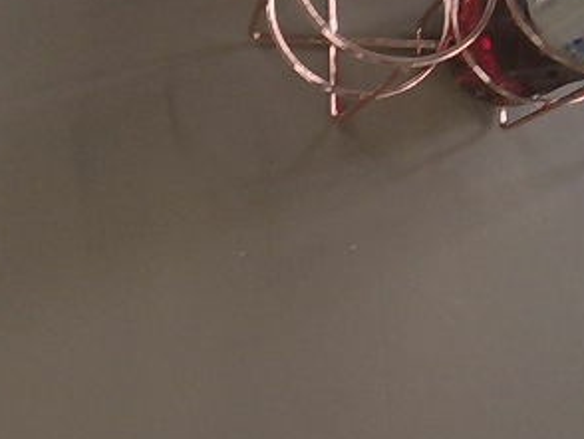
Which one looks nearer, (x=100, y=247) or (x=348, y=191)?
(x=100, y=247)

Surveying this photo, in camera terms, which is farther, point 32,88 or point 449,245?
point 449,245

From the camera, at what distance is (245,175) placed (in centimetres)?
44.6

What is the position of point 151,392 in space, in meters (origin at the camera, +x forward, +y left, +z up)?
(0.416, 0.062, -0.076)

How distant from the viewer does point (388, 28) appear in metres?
0.481

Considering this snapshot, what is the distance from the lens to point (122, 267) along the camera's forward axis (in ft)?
1.391

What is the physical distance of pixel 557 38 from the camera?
1.244 ft

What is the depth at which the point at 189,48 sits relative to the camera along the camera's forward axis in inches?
17.85

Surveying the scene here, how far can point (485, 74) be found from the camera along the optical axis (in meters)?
0.445

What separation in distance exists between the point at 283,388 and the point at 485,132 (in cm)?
16.7

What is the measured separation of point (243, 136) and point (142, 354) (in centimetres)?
11.4

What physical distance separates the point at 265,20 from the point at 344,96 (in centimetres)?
5.6

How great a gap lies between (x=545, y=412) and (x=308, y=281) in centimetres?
13.1

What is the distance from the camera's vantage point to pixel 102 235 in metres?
0.425

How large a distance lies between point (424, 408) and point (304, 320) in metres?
0.069

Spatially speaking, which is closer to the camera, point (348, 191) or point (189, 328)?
point (189, 328)

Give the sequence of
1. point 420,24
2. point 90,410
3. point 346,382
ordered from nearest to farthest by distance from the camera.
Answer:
point 90,410 < point 346,382 < point 420,24

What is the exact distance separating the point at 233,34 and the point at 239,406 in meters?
0.180

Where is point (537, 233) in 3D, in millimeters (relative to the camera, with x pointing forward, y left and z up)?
(472, -125, -7)

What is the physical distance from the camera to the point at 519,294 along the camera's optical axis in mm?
463

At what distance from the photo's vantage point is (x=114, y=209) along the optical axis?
1.407 feet

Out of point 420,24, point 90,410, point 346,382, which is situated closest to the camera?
point 90,410

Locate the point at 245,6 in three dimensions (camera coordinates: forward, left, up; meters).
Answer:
(0.464, 0.024, 0.108)
